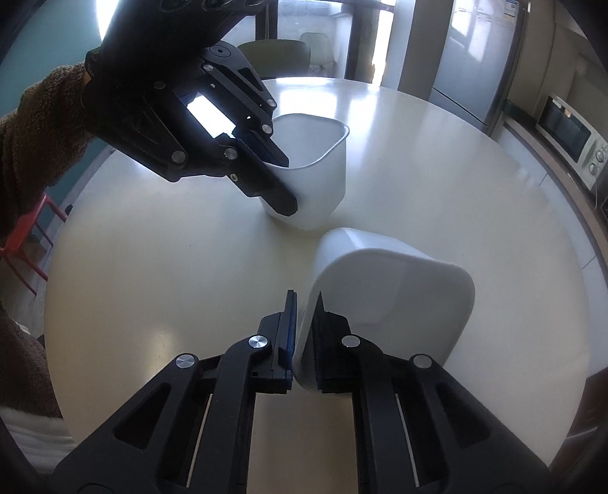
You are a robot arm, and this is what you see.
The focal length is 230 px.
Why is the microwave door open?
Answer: The microwave door is actually closed.
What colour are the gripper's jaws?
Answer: The gripper's jaws are black.
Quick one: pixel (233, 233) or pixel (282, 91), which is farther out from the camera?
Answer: Pixel (282, 91).
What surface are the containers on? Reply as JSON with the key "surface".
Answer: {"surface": "round table"}
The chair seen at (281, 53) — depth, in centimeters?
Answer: 103.6 cm.
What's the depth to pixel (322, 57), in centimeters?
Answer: 171.8 cm.
